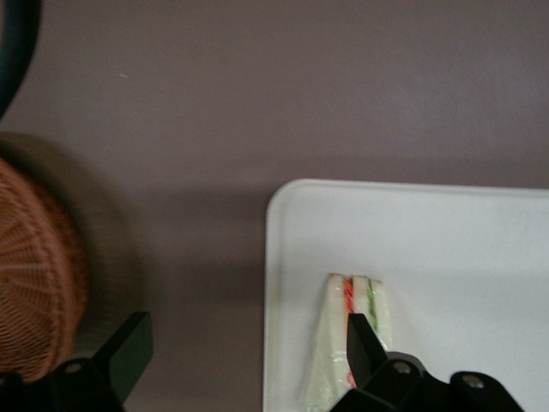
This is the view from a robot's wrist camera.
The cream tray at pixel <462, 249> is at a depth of 0.272 m.
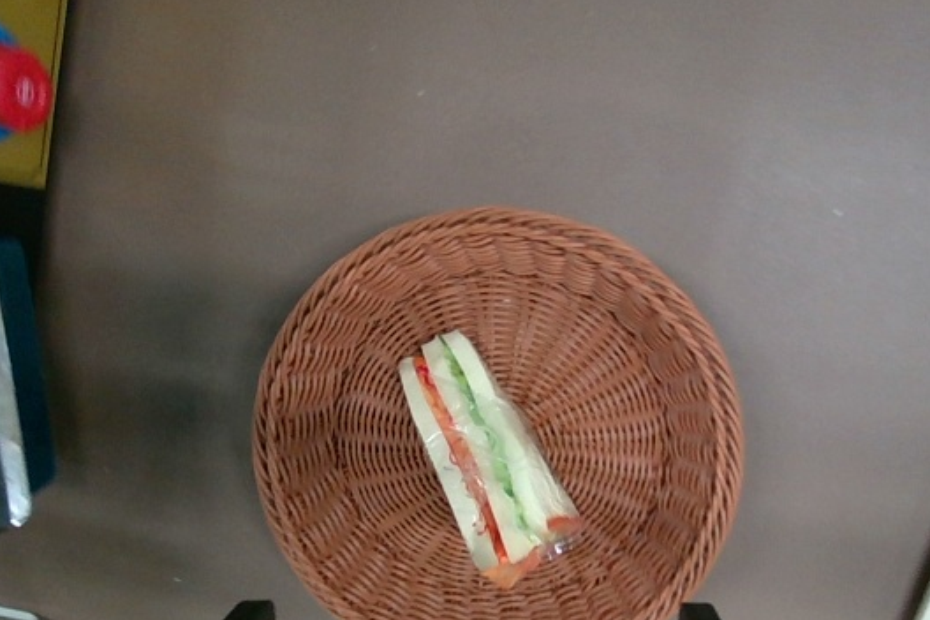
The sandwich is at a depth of 0.361 m.
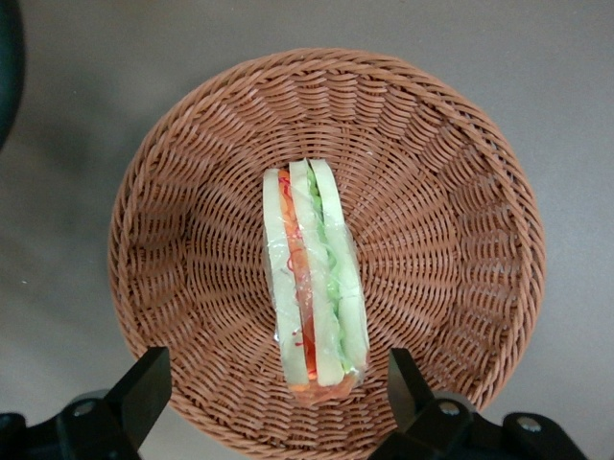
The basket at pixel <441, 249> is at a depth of 0.278 m.
